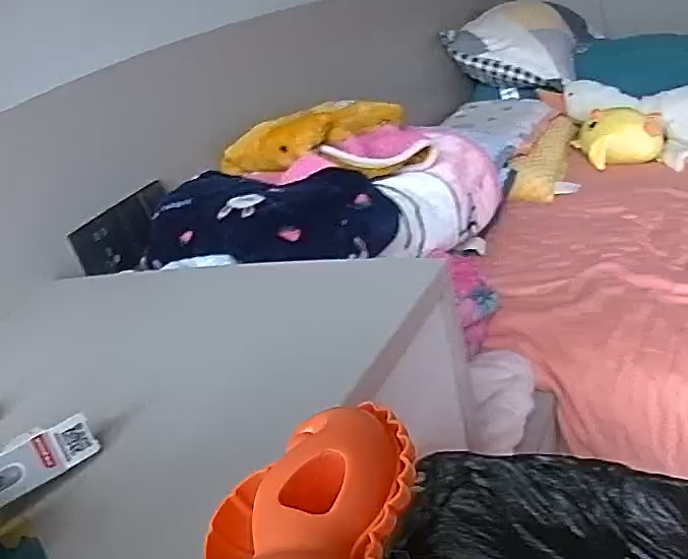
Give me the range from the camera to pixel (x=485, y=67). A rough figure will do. 69 in.
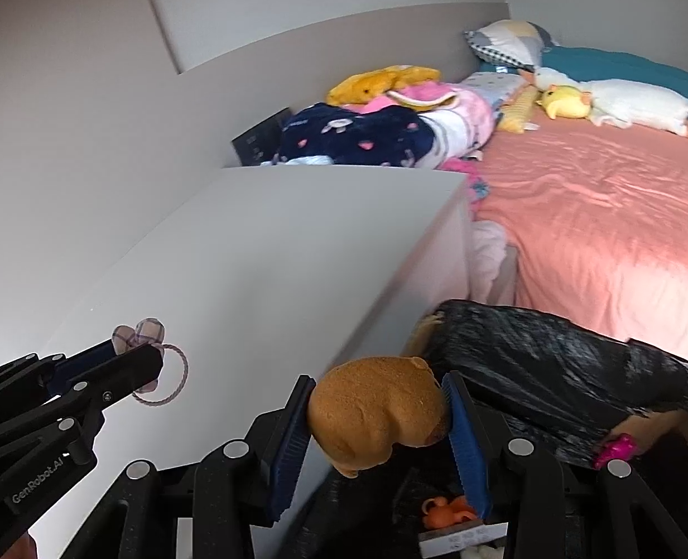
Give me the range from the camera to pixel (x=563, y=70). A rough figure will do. 44 in.
